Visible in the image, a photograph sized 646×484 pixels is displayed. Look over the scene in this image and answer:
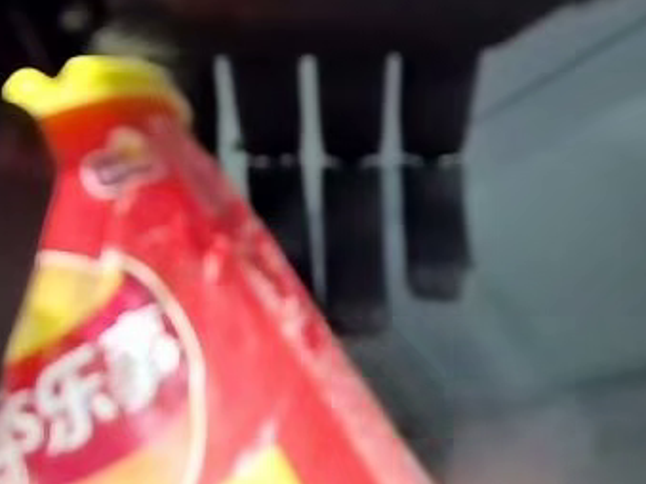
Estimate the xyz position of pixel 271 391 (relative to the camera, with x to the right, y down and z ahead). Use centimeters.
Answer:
(-0.7, 1.8, 7.4)

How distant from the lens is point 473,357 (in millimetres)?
412

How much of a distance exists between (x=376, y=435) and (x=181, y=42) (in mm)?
58

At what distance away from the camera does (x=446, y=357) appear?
42.3 cm

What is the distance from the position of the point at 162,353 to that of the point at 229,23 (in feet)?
0.132

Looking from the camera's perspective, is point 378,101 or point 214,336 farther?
point 378,101

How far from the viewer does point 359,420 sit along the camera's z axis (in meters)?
0.080

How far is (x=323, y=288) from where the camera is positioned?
0.103 m

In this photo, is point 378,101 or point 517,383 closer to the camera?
point 378,101

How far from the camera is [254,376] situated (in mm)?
74

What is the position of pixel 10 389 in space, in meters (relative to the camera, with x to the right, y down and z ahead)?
(-0.039, 0.018, 0.074)

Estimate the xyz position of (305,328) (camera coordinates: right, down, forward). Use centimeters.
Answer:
(-0.2, 1.2, 8.0)

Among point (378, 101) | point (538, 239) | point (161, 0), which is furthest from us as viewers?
point (538, 239)

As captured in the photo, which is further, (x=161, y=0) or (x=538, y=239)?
(x=538, y=239)

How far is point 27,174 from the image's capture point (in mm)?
63

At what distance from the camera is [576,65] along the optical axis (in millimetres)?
297

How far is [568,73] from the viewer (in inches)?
11.81

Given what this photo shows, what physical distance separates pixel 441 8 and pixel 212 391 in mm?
53

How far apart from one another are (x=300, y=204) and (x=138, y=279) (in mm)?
41

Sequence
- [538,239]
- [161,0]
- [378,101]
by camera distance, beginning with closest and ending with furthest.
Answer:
[161,0]
[378,101]
[538,239]

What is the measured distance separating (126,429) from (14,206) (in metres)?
0.029

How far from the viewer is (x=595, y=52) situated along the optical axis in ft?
0.950

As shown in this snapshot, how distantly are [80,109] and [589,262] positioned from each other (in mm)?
326
